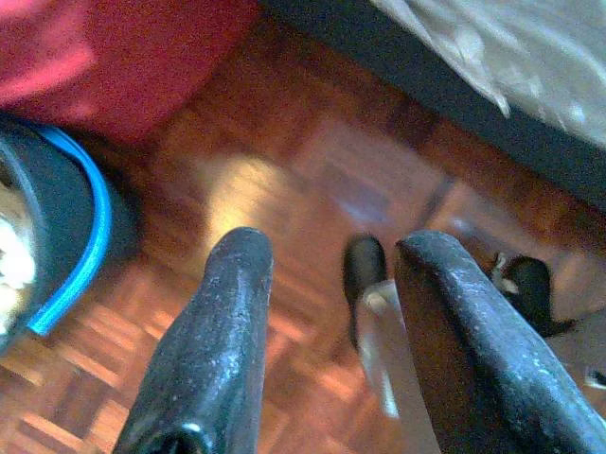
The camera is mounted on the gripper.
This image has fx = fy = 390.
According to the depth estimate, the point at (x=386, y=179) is 63 centimeters from the camera.
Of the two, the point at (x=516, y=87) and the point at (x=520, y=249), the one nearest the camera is the point at (x=516, y=87).
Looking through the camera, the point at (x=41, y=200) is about 37 centimeters away.
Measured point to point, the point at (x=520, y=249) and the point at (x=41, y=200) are 68 centimeters apart.
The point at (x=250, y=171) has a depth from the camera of 63 centimeters.
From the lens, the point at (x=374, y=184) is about 63 centimeters away.
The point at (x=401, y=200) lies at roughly 63 centimeters from the camera.
